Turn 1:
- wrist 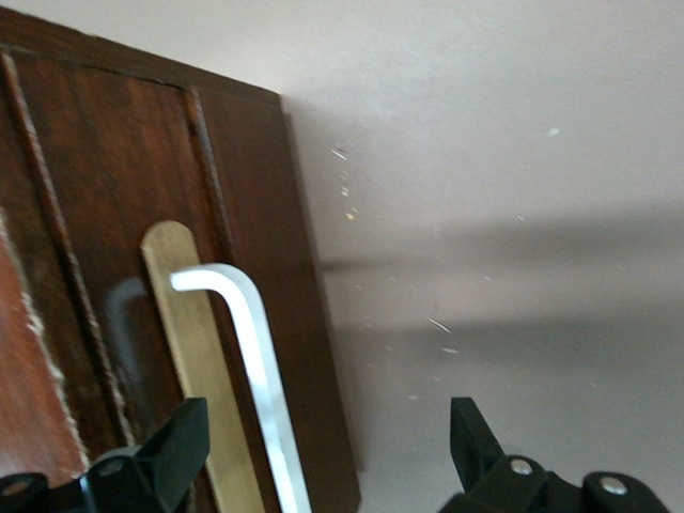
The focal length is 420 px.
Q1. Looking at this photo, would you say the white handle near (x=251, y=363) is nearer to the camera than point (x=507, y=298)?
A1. Yes.

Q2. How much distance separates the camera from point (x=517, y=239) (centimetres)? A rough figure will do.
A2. 28

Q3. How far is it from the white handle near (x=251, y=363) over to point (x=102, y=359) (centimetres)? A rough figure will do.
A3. 5

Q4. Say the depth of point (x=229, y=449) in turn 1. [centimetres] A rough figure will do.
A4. 19

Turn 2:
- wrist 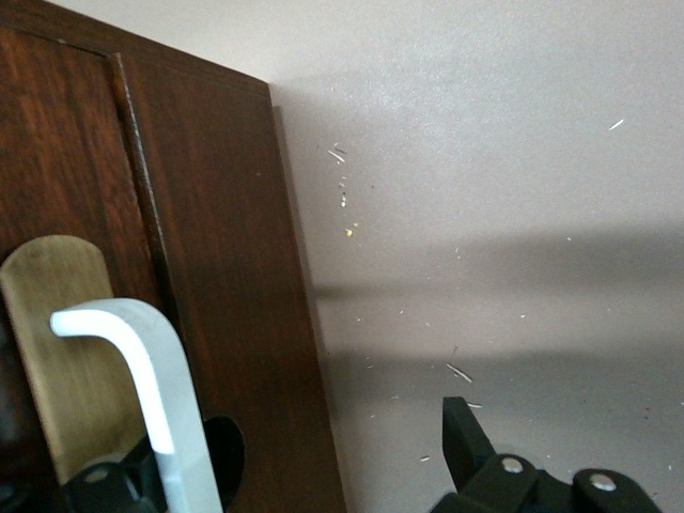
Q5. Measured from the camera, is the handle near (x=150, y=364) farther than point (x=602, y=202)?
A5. No.

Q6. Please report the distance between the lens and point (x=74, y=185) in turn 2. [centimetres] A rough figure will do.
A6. 13

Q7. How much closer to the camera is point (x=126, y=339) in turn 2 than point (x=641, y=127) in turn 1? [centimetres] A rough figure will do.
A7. 13

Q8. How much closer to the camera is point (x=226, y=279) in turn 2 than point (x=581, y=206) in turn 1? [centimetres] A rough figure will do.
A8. 8

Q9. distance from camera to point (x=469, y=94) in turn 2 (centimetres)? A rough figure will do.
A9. 21

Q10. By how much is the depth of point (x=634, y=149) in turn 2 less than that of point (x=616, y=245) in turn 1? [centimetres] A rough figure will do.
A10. 7

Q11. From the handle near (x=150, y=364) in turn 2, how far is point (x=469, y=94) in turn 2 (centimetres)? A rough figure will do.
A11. 19

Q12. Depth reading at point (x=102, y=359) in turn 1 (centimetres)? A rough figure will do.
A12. 14

